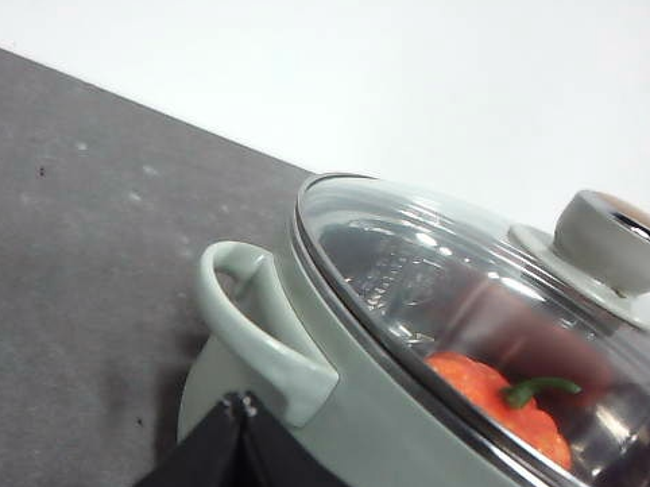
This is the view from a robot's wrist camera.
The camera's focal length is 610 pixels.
alignment offset from the gripper's centerline to the round knob seen at [604, 236]:
5in to the right / 0in up
tool tip to the lid seen at [542, 328]:
10in
approach-axis distance from the jaw tips to the round knob seen at [604, 236]:
4in
